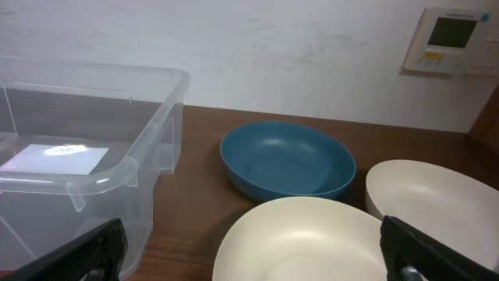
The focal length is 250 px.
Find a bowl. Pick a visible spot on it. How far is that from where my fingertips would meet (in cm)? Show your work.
Where the fingertips would meet: pixel (246, 232), depth ≈ 9.5 cm
Bowl: pixel (286, 161), depth ≈ 43.9 cm
Forward = object depth − fingertip depth = 43.9 − 9.5 = 34.4 cm
Right of the fingertips ≈ 6.8 cm
Down from the fingertips ≈ 0.3 cm
Distance = √(forward² + right² + down²) = √(34.4² + 6.8² + 0.3²) = 35.1 cm
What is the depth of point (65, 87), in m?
0.397
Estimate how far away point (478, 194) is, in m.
0.345
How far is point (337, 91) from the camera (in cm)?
60.0
